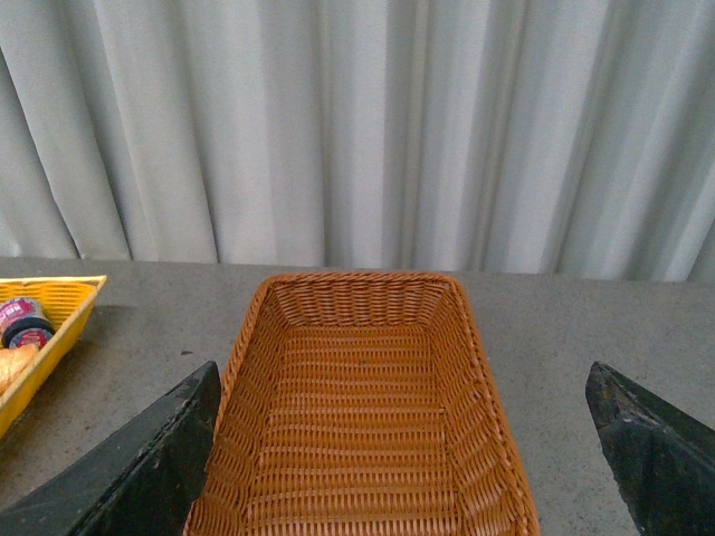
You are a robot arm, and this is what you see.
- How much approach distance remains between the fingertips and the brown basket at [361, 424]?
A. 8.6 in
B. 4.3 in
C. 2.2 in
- A
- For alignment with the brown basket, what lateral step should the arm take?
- left: 0.2 in
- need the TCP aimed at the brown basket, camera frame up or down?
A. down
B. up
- A
